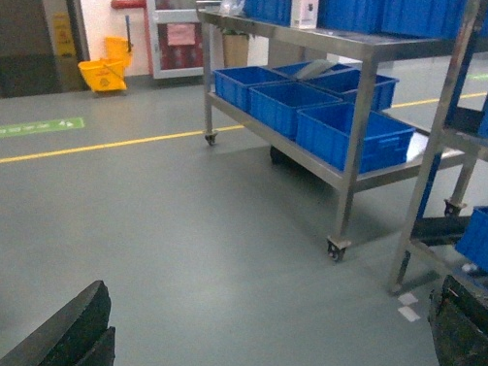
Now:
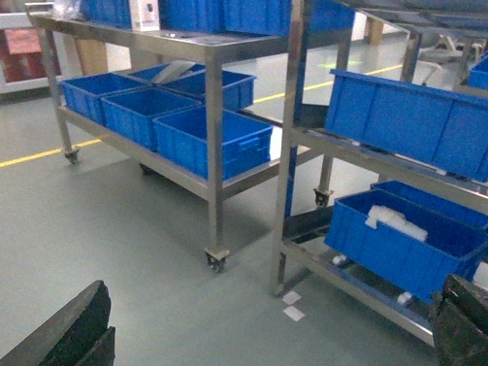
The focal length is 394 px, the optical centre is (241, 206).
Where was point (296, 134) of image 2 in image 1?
[445, 135]
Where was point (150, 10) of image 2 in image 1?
[310, 9]
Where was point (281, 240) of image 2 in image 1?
[409, 239]
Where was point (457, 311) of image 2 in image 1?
on the gripper
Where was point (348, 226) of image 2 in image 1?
[486, 236]
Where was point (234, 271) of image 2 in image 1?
[352, 263]
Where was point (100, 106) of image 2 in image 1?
[247, 95]
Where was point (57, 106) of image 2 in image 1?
[207, 92]
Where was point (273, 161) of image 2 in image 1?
[409, 163]
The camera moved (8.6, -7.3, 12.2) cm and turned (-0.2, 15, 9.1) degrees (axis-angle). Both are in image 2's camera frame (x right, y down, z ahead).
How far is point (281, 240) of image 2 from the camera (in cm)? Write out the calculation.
Same point in image 1: (409, 239)
Lens distortion: small
Without the rotation = (409, 239) rotated by (0.2, -15, -9.1) degrees = (300, 218)
Shift in y = 218 - 240 = -22 px
Pixels from centre = 218 - 206 = 12 px
Depth = (focal length * move down - pixels from centre * move ahead) / shift = (394 * (-7.3) - 12 * 12.2) / (-22) = (-2876.2 - 146.4) / (-22) = -3022.6 / (-22) = 137.4 cm
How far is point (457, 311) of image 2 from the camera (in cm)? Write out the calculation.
Same point in image 1: it moves with the camera, so can't triangulate
Depth by eye ≈ 9.0 cm
